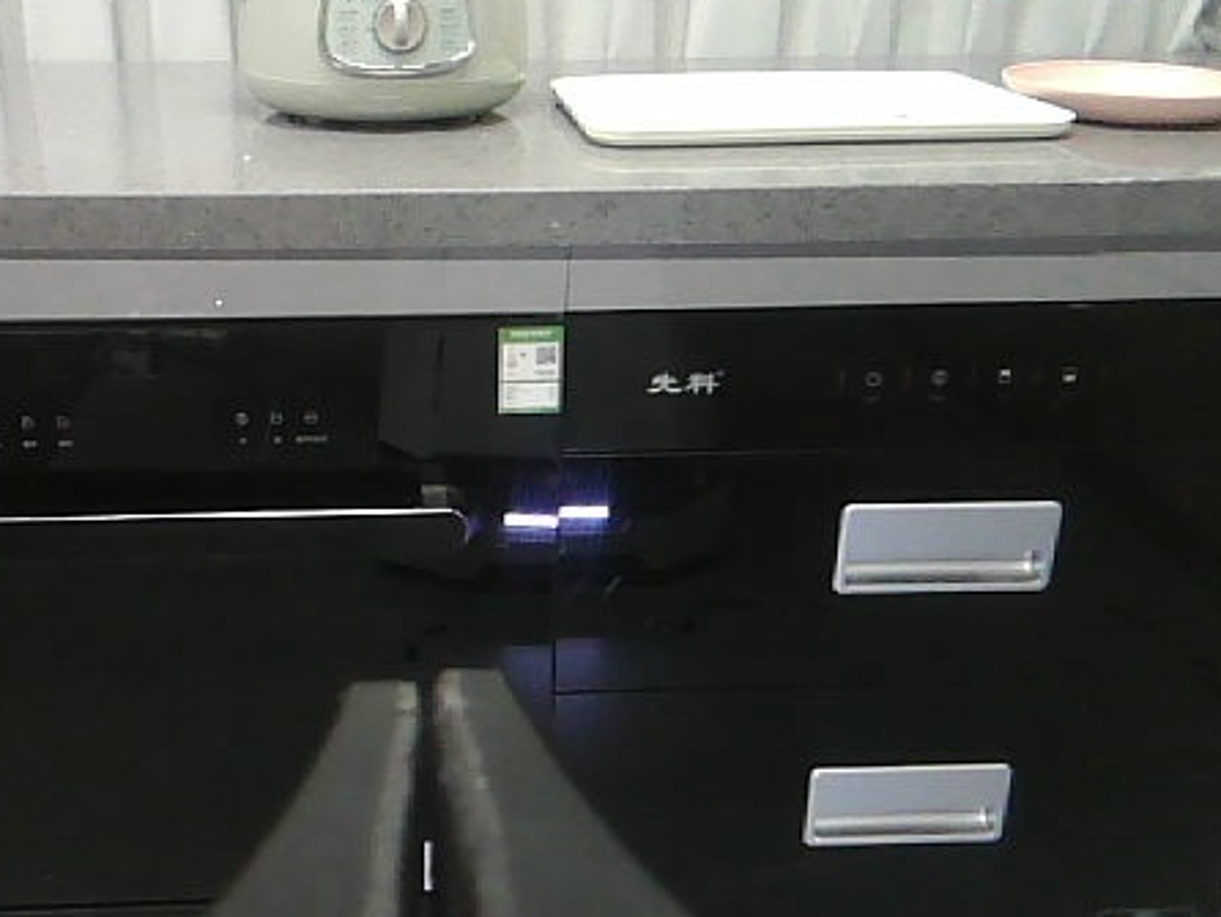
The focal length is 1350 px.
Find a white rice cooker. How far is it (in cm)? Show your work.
Position in the image: (387, 31)
Edges: (236, 30), (527, 30)
Size in pixels = 527 - 236 = 291 px
Real size ≈ 23.6 cm
Depth = focal length · real size / size in pixels = 1350 · 23.6 / 291 = 109.5 cm
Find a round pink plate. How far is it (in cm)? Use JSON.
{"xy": [1099, 88], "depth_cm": 114.6}
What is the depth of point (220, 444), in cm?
96.7
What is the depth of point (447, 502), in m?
0.980
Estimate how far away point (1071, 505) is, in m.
1.011
